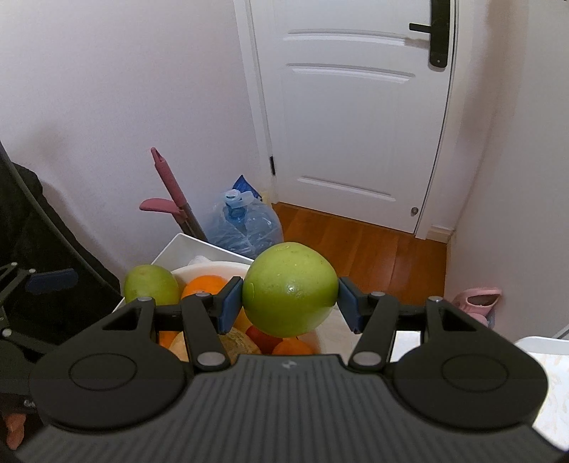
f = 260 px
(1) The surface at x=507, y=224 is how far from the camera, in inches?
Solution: The depth is 21.4 in.
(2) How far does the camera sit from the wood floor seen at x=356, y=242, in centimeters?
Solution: 129.0 cm or so.
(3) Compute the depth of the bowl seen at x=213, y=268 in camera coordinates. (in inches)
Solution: Looks like 9.9 in.
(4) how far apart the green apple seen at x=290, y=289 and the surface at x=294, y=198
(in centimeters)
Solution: 135.0 cm
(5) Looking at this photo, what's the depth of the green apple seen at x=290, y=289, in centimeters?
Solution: It's about 11.6 cm away.
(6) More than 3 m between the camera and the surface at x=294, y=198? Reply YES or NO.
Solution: NO.
